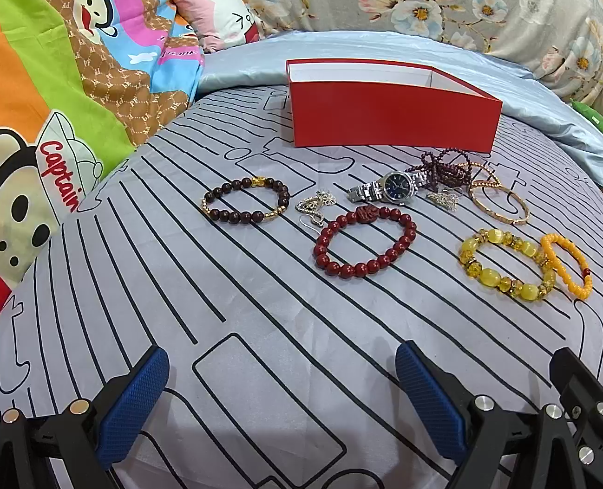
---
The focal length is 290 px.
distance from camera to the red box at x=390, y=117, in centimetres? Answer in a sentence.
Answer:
The red box at x=390, y=117 appears at a camera distance of 24.5 centimetres.
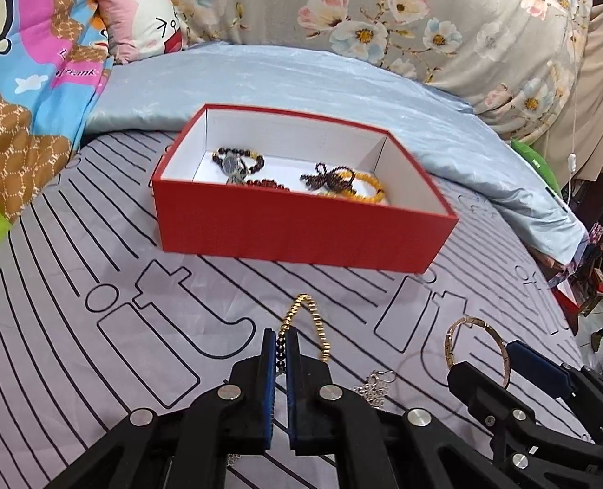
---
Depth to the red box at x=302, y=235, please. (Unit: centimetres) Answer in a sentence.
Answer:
In this image, the depth of the red box at x=302, y=235 is roughly 20.4 centimetres.
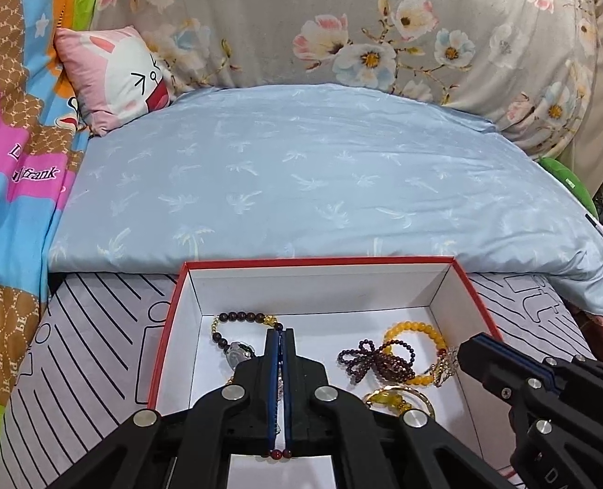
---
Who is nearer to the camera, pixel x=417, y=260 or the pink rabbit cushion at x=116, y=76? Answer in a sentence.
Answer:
Looking at pixel x=417, y=260 and the pink rabbit cushion at x=116, y=76, the camera sits closer to pixel x=417, y=260.
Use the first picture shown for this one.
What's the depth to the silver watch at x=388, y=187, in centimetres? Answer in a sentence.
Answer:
The estimated depth of the silver watch at x=388, y=187 from the camera is 20.2 centimetres.
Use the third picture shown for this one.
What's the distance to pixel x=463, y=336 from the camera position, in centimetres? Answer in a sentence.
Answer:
The picture puts pixel x=463, y=336 at a depth of 20.6 centimetres.
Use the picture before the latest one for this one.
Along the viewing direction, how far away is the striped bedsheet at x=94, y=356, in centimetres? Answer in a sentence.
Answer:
By my estimate, the striped bedsheet at x=94, y=356 is 13.1 centimetres from the camera.
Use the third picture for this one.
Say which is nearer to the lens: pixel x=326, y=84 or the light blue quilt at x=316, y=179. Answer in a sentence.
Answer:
Of pixel x=326, y=84 and the light blue quilt at x=316, y=179, nearest the camera position is the light blue quilt at x=316, y=179.
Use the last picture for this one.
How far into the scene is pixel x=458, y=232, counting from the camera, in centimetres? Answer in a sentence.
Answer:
From the lens, pixel x=458, y=232 is about 31.1 centimetres away.
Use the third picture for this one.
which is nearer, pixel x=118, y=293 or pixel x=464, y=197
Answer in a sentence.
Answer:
Comparing pixel x=118, y=293 with pixel x=464, y=197, the nearer to the camera is pixel x=118, y=293.
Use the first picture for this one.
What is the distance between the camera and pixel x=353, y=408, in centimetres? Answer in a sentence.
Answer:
The distance from the camera to pixel x=353, y=408 is 10.5 centimetres.
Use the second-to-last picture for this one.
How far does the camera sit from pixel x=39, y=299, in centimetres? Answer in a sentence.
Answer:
The range from the camera to pixel x=39, y=299 is 14.1 centimetres.
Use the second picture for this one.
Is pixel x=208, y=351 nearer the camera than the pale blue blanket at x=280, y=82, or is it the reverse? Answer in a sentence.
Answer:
Looking at pixel x=208, y=351 and the pale blue blanket at x=280, y=82, the camera sits closer to pixel x=208, y=351.
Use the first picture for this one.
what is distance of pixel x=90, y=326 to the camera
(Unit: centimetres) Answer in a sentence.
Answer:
The depth of pixel x=90, y=326 is 13.2 centimetres.
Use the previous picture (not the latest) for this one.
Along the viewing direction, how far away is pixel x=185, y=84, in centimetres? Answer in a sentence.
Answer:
Relative to the camera, pixel x=185, y=84 sits at a depth of 43.3 centimetres.
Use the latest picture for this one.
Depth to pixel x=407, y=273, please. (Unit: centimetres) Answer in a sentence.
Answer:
By my estimate, pixel x=407, y=273 is 23.2 centimetres from the camera.
